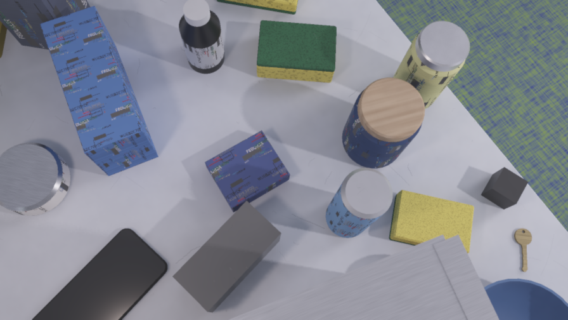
Roughly how far is the sponge at x=296, y=51 from the key at x=523, y=242 in the actual scene, in inches? Answer in a sentence.
The 3D distance between the sponge at x=296, y=51 and the key at x=523, y=242 comes to 14.7 in.
depth from camera for the sponge at x=296, y=51
(in inches) Answer in a sentence.
From the viewpoint of this photo, the sponge at x=296, y=51 is 26.1 in away.
What's the camera depth reading for the key at x=523, y=242, in inches? Answer in a sentence.
The distance from the camera to the key at x=523, y=242 comes out to 25.0 in.
